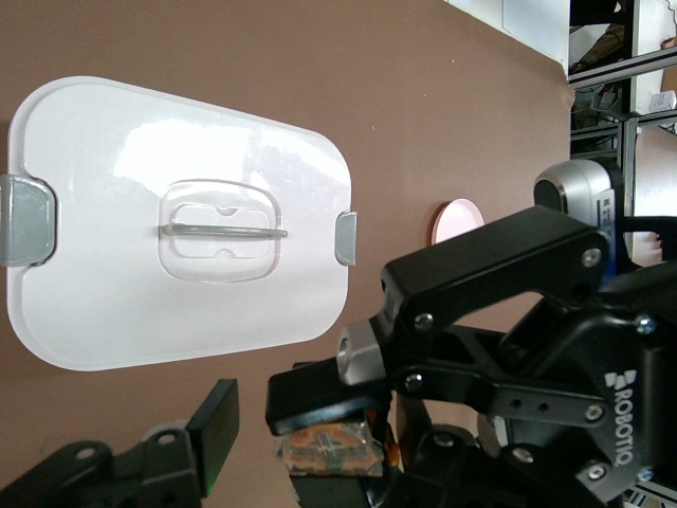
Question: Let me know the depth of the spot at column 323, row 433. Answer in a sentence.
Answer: The camera depth at the spot at column 323, row 433 is 4.8 in.

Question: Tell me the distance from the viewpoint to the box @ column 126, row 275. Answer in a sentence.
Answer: The camera sees the box @ column 126, row 275 at a depth of 13.3 in.

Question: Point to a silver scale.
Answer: I can't answer that: there isn't a silver scale in the photo.

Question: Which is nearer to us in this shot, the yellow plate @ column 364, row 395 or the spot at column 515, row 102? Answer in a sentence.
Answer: I can't answer that: there isn't a yellow plate in the photo.

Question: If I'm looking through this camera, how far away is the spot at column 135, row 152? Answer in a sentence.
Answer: The spot at column 135, row 152 lies at roughly 13.3 in from the camera.

